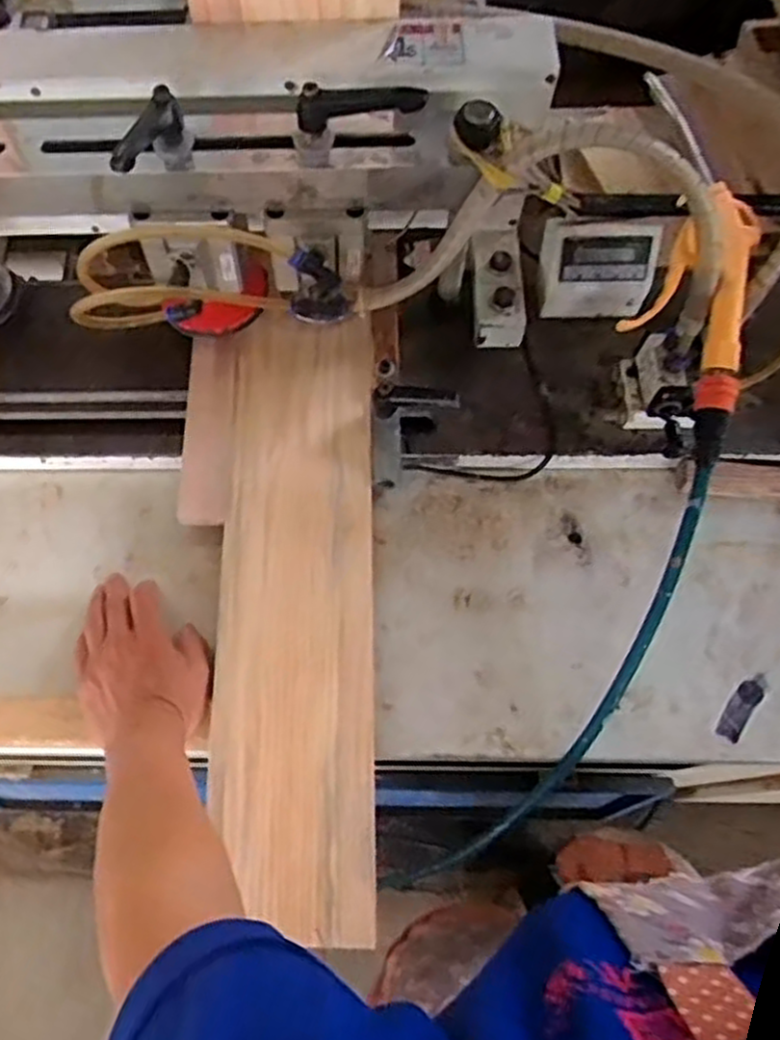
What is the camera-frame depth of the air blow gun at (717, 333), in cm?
56.7
